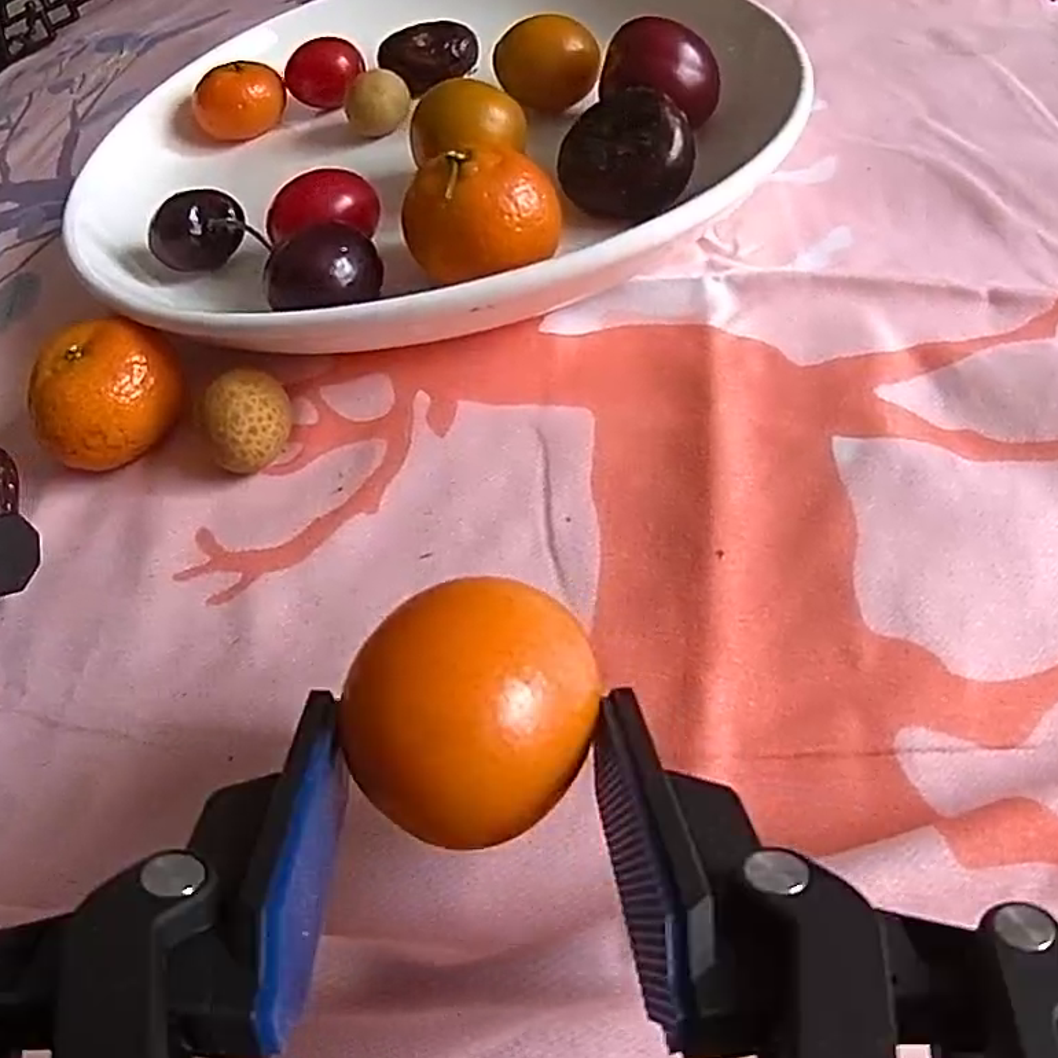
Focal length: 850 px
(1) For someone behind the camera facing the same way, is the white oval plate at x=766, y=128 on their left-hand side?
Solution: no
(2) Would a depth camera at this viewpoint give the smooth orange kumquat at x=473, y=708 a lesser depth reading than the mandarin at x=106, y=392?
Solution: yes
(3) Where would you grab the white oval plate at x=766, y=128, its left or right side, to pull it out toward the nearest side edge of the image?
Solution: right
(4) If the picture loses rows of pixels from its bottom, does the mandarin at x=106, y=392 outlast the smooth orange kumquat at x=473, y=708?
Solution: yes
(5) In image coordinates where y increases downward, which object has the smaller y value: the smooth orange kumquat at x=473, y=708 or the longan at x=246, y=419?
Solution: the longan
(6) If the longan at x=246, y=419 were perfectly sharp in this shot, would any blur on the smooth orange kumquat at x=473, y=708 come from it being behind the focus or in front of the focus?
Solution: in front of the focus
